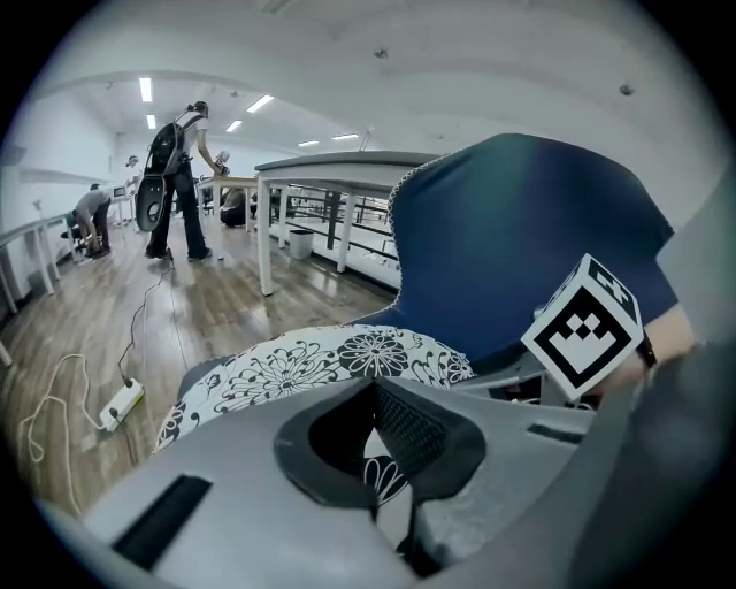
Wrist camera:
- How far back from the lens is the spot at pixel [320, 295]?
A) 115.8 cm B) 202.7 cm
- A) 115.8 cm
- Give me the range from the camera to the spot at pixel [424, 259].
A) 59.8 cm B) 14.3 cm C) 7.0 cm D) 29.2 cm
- D) 29.2 cm
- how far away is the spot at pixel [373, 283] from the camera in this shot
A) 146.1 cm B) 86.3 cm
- A) 146.1 cm
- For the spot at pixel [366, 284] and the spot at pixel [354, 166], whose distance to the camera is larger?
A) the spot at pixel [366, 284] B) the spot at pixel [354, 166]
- A) the spot at pixel [366, 284]
